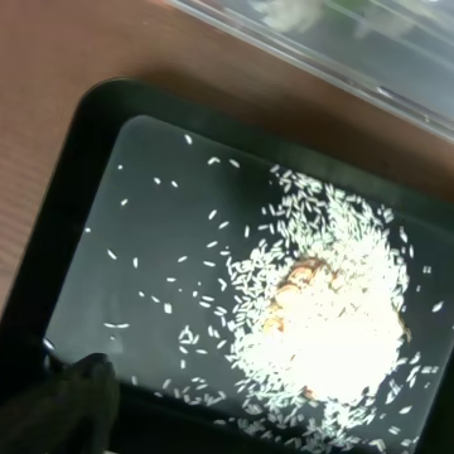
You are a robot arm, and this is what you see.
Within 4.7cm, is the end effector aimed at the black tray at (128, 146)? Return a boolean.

False

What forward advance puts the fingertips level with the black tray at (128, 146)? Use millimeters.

169mm or so.

